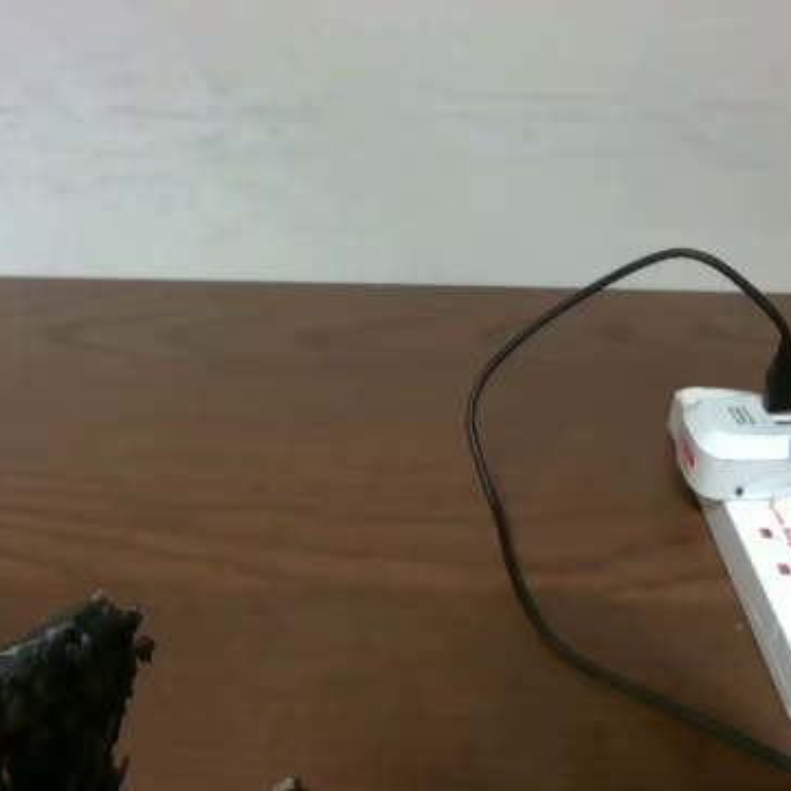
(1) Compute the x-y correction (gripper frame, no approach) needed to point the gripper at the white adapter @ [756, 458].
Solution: Right 13.4cm, down 9.3cm.
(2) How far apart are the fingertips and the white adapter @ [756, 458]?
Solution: 27.1cm.
